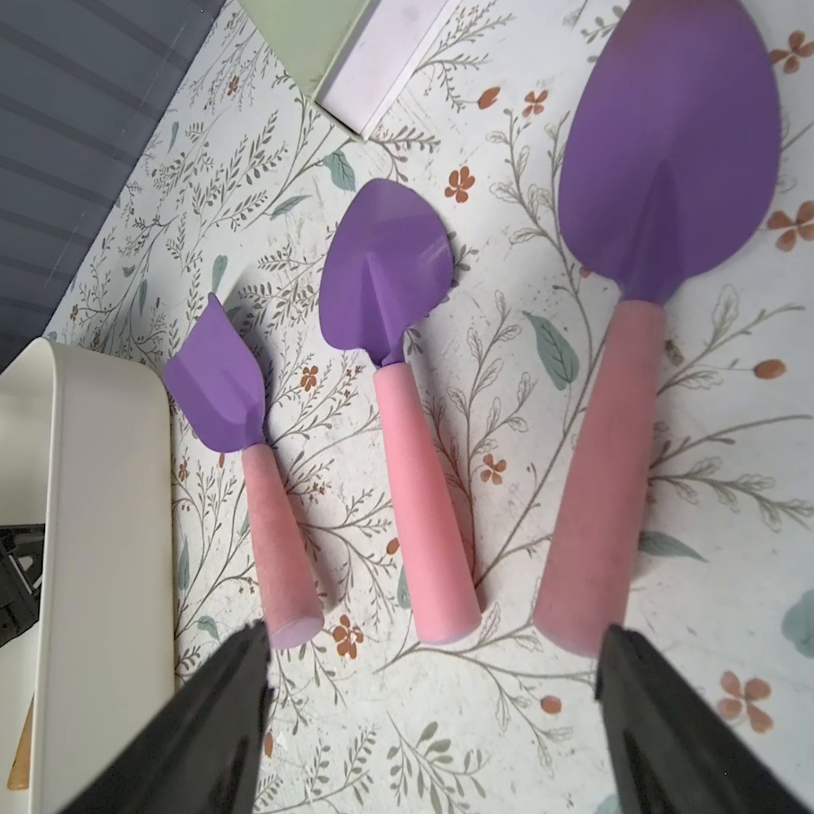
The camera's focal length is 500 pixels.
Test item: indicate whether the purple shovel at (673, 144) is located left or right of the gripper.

right

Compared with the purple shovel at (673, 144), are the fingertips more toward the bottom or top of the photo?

bottom

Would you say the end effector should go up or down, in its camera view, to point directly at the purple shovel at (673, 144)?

up

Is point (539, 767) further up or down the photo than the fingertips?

down

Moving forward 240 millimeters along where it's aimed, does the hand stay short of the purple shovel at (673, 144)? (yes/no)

no

